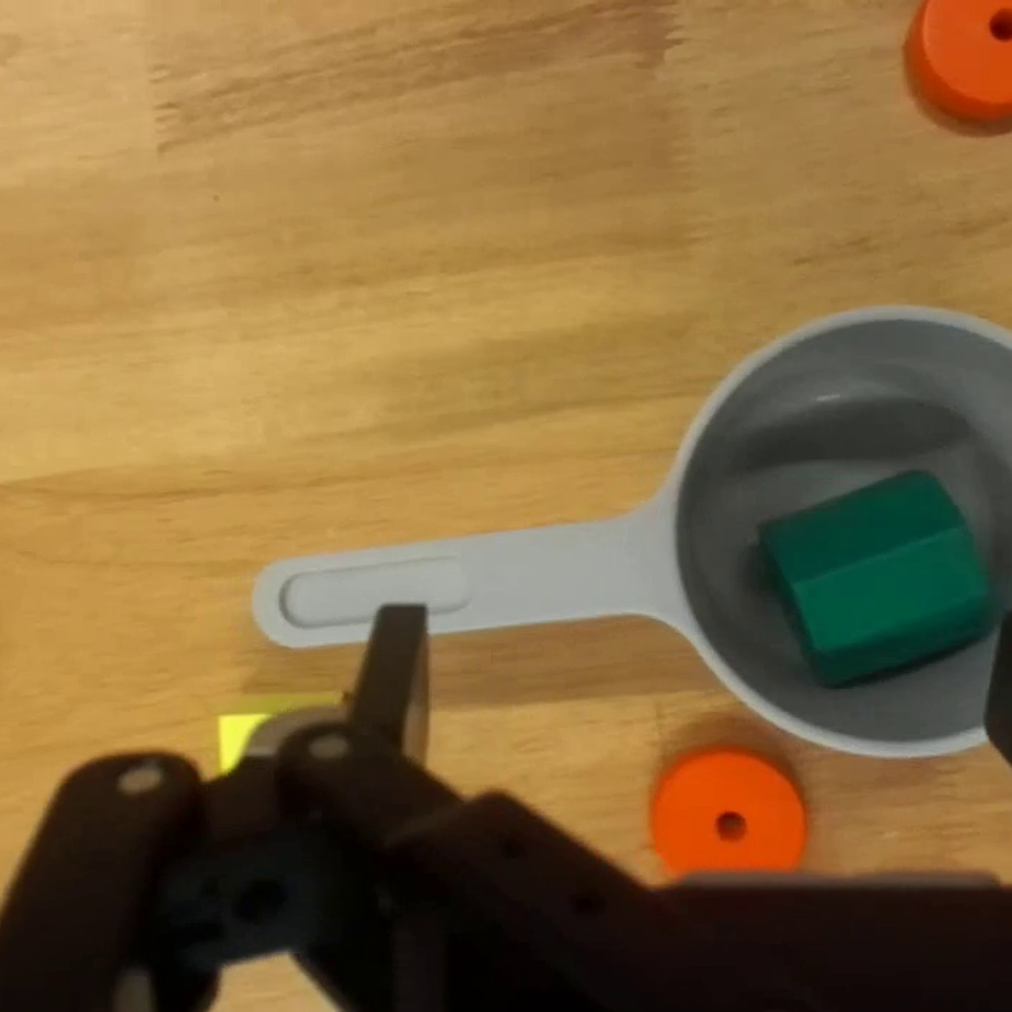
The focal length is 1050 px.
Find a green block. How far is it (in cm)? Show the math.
Location: (879, 574)
Edge pixels: (790, 615), (978, 544)
Size in the image = sqrt((978 - 790)^2 + (615 - 544)^2) = 201 px
Physical size ≈ 4.1 cm
Depth = focal length * physical size / size in the image = 1050 * 4.1 / 201 = 21.4 cm
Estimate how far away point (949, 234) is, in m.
0.253
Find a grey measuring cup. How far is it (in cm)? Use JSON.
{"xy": [521, 579], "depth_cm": 20.8}
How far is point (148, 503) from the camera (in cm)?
27.7
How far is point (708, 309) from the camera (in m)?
0.260
